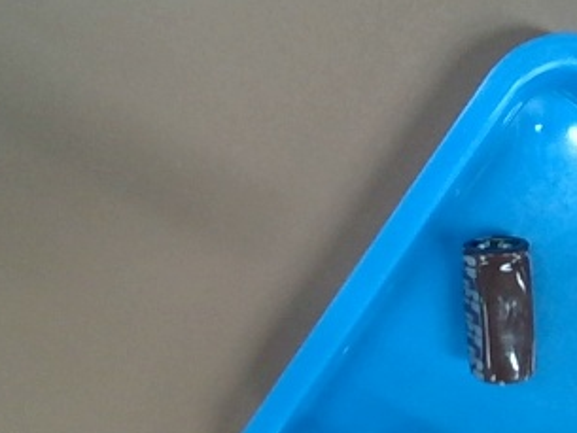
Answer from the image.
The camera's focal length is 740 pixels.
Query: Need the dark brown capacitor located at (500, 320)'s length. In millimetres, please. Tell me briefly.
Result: Around 64 mm, longest side.
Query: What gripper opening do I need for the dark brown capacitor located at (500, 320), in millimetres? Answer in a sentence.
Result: I'd estimate 29 mm.
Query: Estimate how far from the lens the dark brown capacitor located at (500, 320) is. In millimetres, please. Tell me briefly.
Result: Approximately 317 mm.
